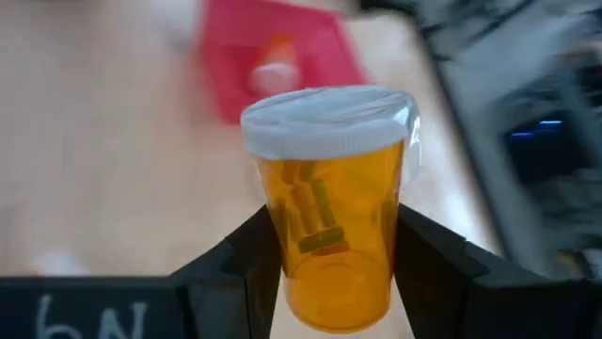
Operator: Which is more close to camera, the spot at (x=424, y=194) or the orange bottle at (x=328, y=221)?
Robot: The orange bottle at (x=328, y=221) is closer to the camera.
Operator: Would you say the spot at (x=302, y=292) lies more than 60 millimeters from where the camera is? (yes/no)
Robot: Yes
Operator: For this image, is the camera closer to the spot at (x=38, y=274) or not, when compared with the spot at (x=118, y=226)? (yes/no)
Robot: Yes
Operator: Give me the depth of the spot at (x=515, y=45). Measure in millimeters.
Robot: I'd say 2562 millimeters.
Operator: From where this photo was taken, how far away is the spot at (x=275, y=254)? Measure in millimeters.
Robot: Looks like 88 millimeters.
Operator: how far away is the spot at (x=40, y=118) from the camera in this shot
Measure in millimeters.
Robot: Maybe 243 millimeters.
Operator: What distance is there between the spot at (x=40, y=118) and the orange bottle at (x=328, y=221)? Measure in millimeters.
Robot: Straight line: 281 millimeters.
